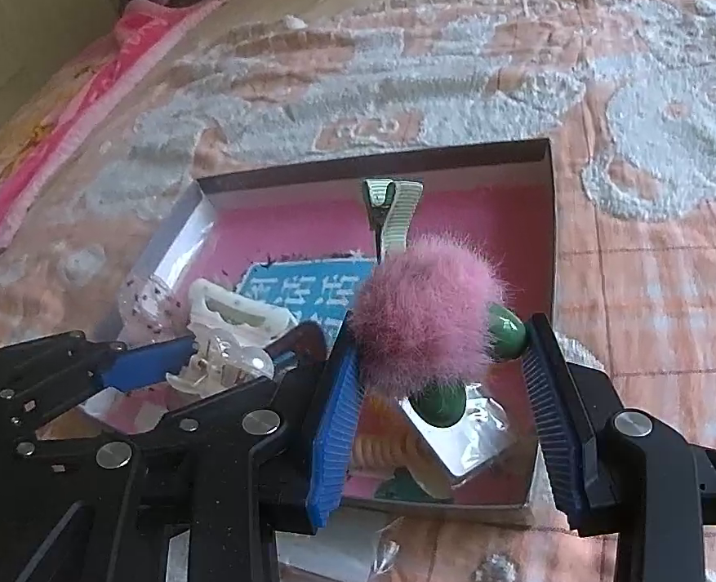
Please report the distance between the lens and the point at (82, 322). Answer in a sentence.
The range from the camera to the point at (82, 322) is 413 mm.
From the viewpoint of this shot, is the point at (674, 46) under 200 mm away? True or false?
false
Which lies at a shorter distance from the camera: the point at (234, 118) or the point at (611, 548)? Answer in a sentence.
Of the point at (234, 118) and the point at (611, 548), the camera is closer to the point at (611, 548).
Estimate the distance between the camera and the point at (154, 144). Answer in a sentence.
The depth of the point at (154, 144) is 586 mm.
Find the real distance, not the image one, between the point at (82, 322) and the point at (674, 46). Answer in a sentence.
As the crow flies, the point at (82, 322) to the point at (674, 46) is 611 mm.
